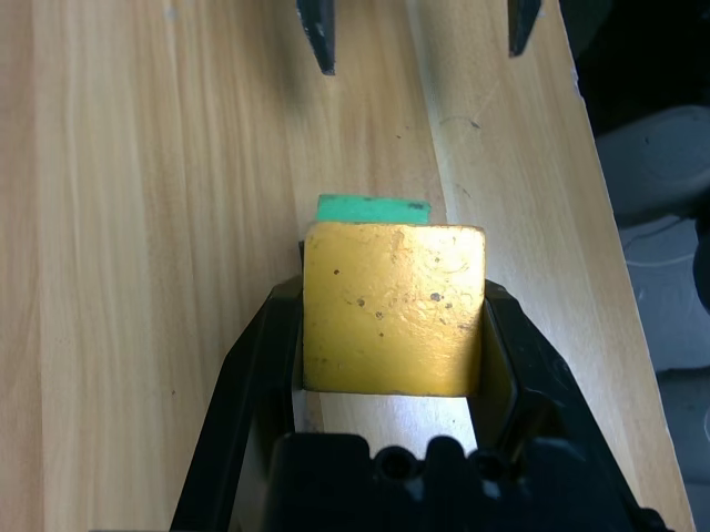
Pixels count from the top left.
Q1. The green block @ (336, 207) and the matte yellow cube @ (393, 293): distance?
A1. 56 mm.

Q2. Of the two, the green block and the matte yellow cube, which one is farther back?
A2. The green block.

Q3. Is the matte yellow cube small enough across to fit a 20 mm opening?
A3. No.

